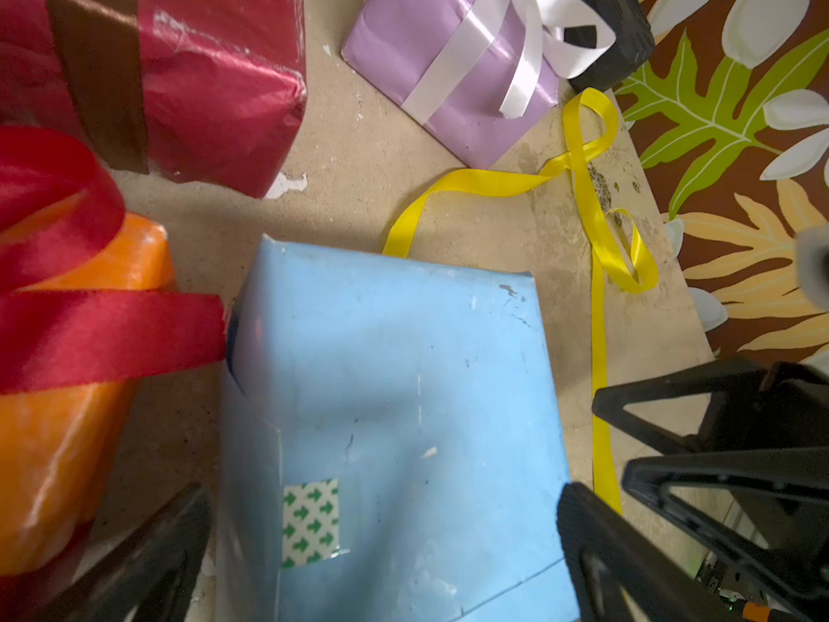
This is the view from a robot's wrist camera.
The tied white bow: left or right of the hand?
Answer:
Right
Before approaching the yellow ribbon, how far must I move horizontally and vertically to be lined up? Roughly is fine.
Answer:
Right 73 mm / up 38 mm
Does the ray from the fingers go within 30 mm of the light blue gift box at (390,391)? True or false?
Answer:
True
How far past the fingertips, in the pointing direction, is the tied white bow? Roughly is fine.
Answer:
About 226 mm
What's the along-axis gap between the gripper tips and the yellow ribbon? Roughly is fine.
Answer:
About 239 mm
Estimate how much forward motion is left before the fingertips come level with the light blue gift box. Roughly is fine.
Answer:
About 30 mm
